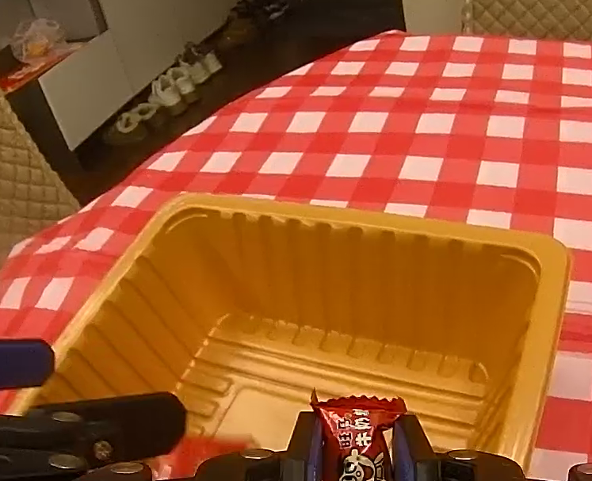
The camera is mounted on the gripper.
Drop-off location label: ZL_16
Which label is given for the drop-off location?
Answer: The drop-off location label is ZL_16.
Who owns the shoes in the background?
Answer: Can't tell from the photo
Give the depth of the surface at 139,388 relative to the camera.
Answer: 0.293 m
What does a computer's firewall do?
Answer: It monitors network traffic and blocks connections that its rules don't allow.
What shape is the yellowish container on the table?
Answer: It is roughly rectangular with rounded corners.
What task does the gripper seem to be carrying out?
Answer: Moving a small wrapped item at a tray
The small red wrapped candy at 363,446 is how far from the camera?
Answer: 0.124 m
